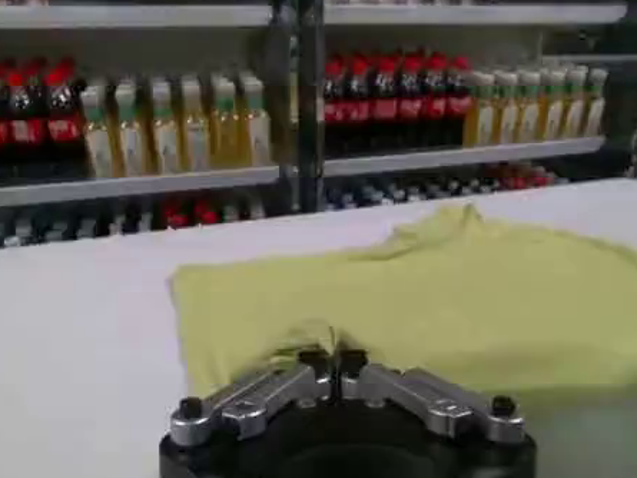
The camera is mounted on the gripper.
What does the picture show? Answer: A robot gripper holds yellow-green fabric on a white table, with shelves of bottled drinks behind it.
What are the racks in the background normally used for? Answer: Displaying and storing goods
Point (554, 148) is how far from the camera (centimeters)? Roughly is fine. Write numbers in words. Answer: One hundred thirty-seven centimetres.
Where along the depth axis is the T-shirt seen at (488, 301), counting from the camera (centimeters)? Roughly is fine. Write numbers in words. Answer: Forty-eight centimetres.
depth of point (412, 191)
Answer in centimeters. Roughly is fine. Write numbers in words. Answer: One hundred forty-five centimetres.
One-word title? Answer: Gripping
